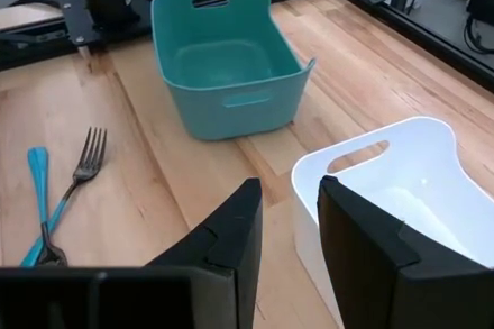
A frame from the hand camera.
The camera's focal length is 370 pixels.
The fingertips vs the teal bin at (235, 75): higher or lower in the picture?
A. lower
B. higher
A
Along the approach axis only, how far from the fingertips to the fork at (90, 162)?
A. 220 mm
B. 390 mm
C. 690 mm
A
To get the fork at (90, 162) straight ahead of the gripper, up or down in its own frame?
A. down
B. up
A
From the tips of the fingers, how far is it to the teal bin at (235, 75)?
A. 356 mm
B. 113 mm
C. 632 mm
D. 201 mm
A
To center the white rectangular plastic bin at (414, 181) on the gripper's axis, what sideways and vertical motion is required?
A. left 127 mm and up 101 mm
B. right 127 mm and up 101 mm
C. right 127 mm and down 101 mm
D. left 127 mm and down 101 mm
C
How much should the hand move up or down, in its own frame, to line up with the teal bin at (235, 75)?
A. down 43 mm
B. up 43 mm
A
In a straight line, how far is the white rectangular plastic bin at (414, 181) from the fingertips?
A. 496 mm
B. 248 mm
B
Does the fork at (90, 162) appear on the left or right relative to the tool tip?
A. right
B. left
B
